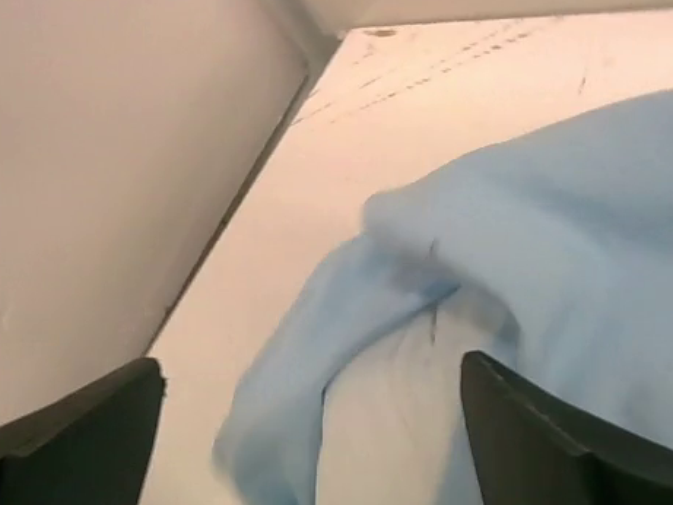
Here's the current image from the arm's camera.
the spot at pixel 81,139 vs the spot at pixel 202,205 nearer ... the spot at pixel 81,139
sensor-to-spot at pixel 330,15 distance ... 63.8 cm
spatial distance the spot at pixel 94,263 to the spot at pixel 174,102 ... 18.9 cm
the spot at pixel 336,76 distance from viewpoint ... 60.2 cm
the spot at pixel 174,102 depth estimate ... 62.0 cm
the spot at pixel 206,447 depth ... 43.9 cm
